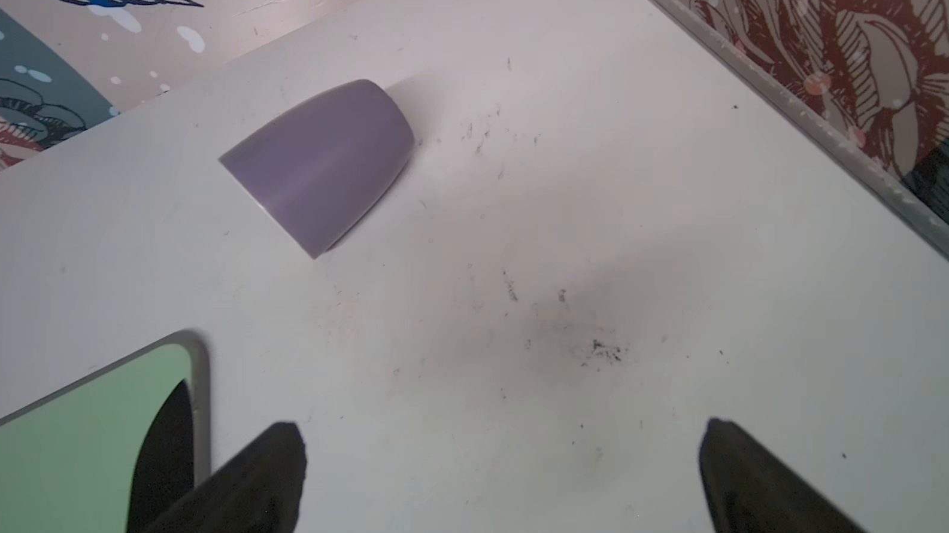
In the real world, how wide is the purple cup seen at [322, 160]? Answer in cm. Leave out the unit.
10.8
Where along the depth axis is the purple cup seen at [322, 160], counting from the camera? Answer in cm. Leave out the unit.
25.4
